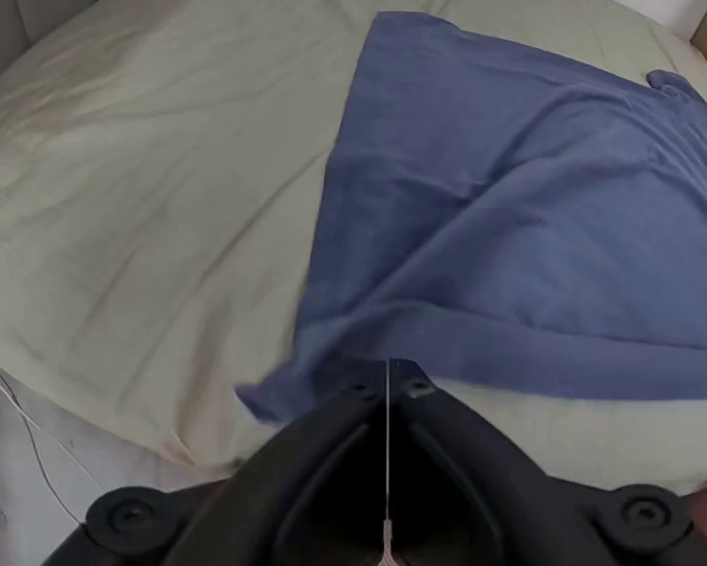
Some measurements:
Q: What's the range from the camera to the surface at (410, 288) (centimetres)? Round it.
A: 21 centimetres
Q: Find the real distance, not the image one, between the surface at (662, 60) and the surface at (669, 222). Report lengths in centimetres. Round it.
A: 57 centimetres
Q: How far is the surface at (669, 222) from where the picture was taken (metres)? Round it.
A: 0.28 metres
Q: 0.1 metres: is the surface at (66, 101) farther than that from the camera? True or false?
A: true
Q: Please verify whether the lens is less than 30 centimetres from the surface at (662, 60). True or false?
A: false
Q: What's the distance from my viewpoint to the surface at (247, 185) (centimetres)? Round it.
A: 25 centimetres
